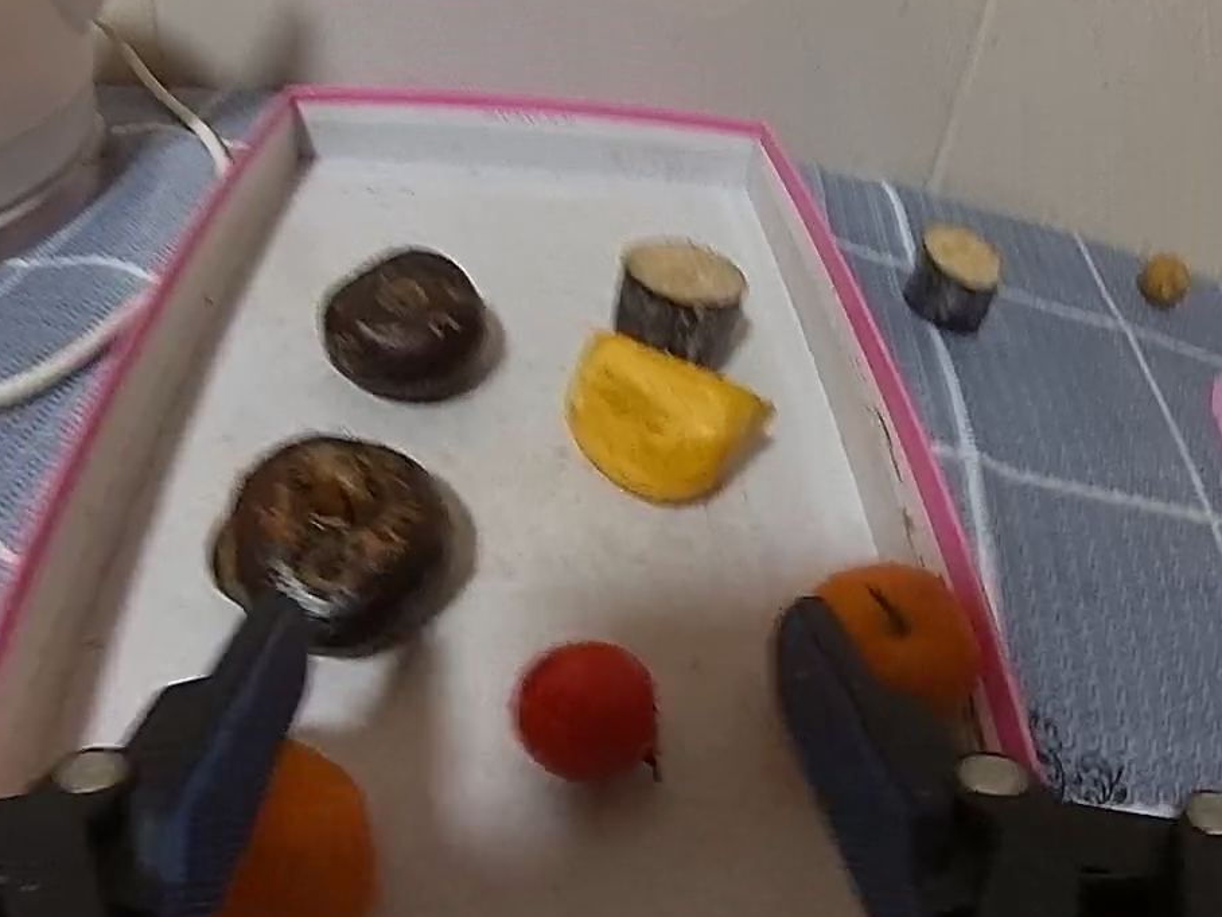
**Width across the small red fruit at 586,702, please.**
2.5 cm

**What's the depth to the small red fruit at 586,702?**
13.4 cm

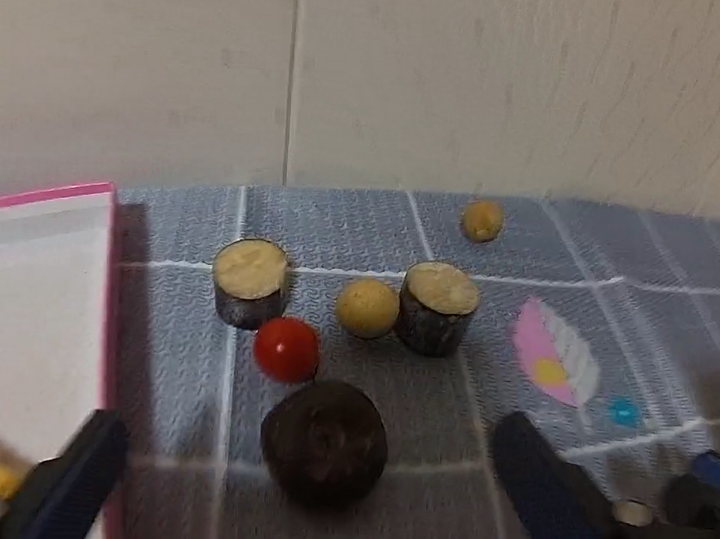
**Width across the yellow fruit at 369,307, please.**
2.7 cm

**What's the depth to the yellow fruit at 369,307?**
19.5 cm

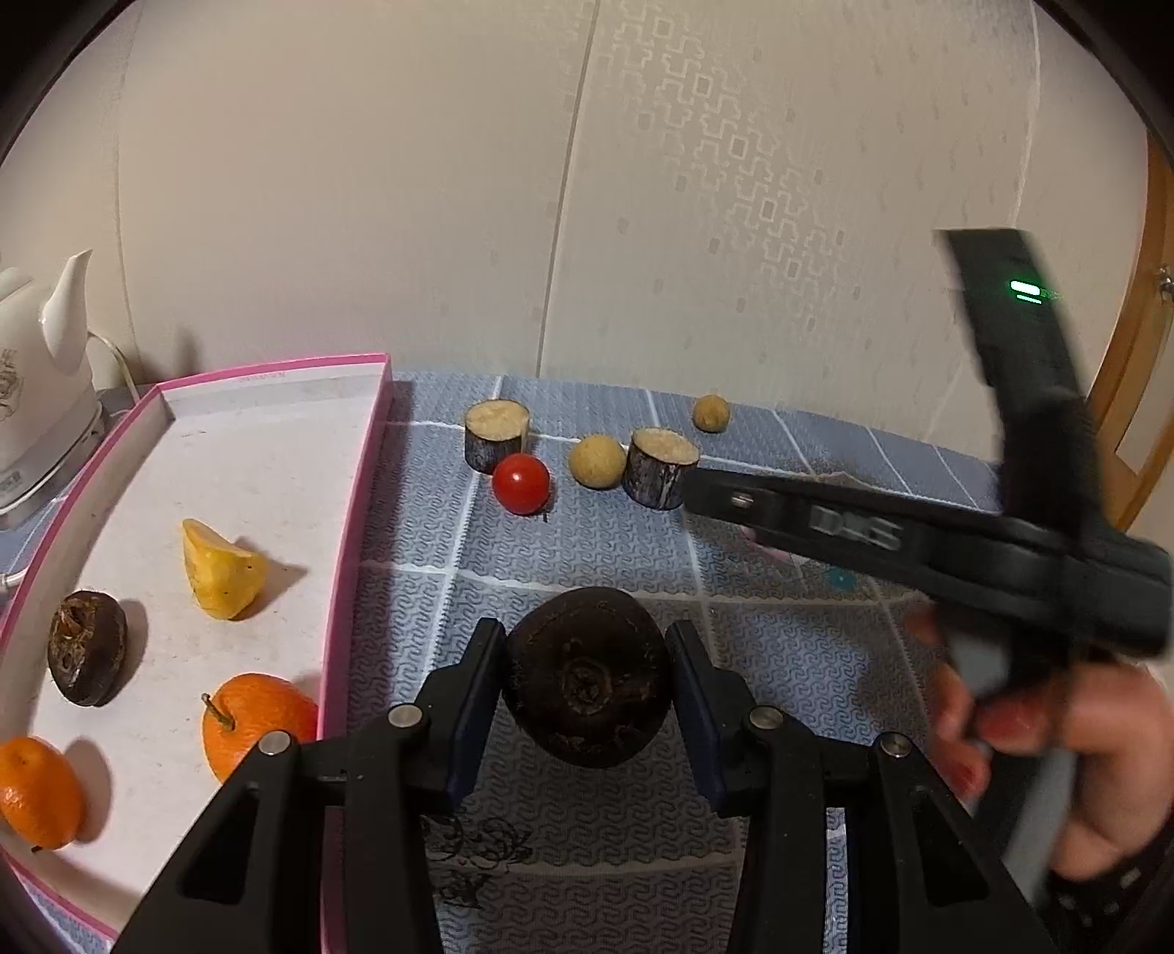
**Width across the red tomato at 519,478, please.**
2.5 cm

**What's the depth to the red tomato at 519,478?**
19.3 cm

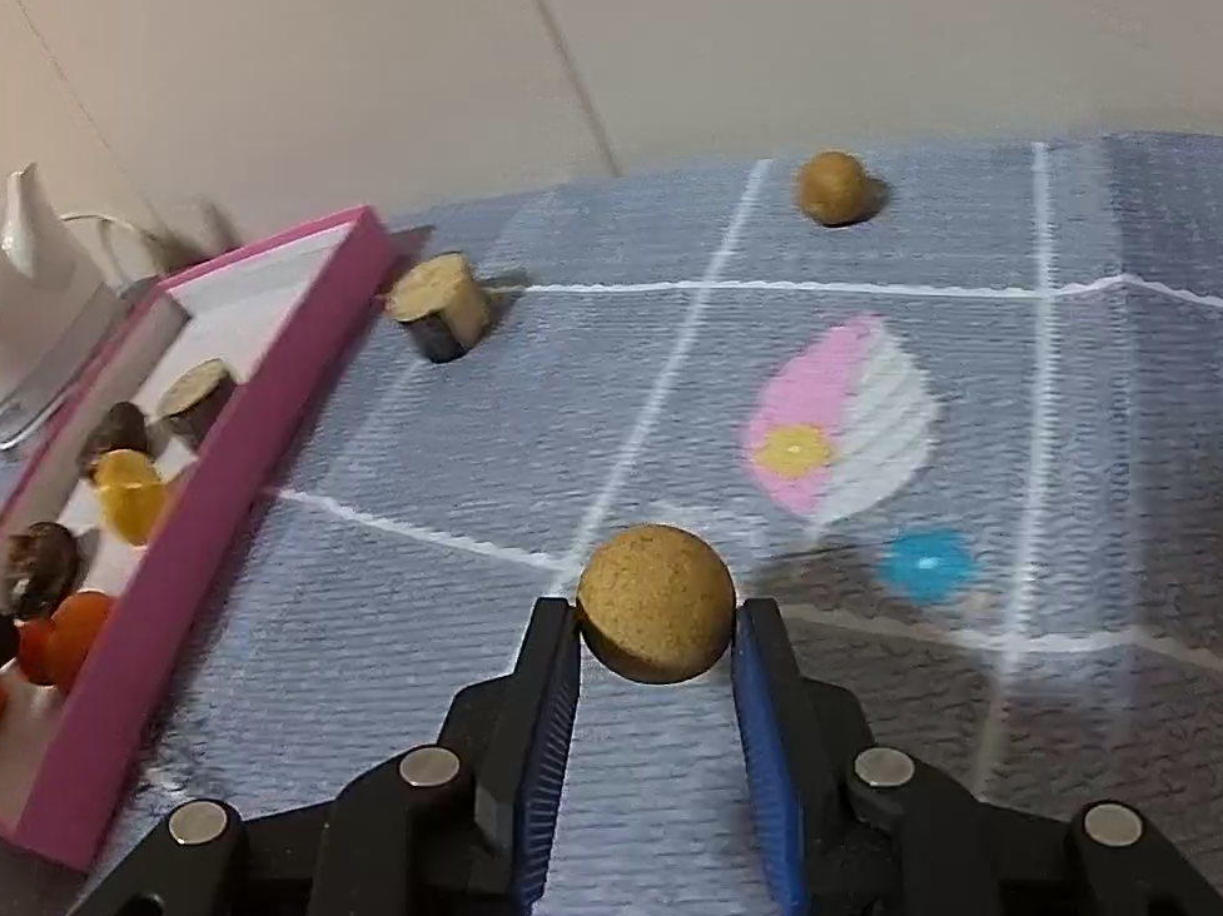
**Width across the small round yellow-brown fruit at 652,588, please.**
2.5 cm

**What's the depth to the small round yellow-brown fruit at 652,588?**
11.6 cm

